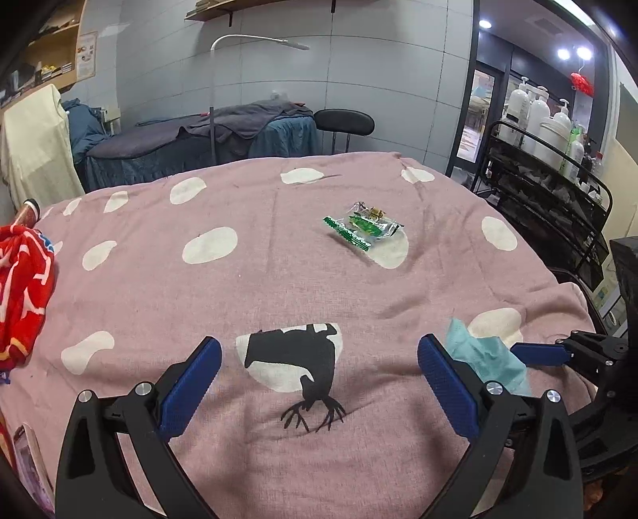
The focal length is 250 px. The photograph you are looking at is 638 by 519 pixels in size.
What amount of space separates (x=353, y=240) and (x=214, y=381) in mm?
179

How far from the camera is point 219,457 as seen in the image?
0.102 m

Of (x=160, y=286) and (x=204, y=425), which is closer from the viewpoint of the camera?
(x=204, y=425)

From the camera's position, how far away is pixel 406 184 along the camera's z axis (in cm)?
35.1

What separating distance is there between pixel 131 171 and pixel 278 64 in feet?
3.305

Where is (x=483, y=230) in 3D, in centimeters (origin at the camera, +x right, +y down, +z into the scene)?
(22.7, -5.2, 28.4)

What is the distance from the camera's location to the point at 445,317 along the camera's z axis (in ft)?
0.761

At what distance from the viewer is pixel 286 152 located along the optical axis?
879 millimetres

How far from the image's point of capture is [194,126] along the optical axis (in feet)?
2.327

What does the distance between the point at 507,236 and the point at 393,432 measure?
31.4 cm

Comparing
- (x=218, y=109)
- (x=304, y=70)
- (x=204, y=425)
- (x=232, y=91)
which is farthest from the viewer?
(x=232, y=91)

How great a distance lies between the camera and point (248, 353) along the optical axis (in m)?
0.139

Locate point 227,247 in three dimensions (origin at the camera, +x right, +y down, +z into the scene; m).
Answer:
(-0.100, -0.022, 0.253)

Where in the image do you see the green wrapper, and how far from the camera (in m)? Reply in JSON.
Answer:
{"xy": [361, 228], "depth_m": 0.264}

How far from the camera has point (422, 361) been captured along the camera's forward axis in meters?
0.104

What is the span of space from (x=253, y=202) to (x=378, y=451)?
310mm

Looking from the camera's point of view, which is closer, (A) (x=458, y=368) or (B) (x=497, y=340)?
(A) (x=458, y=368)

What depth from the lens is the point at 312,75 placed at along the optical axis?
1040 millimetres
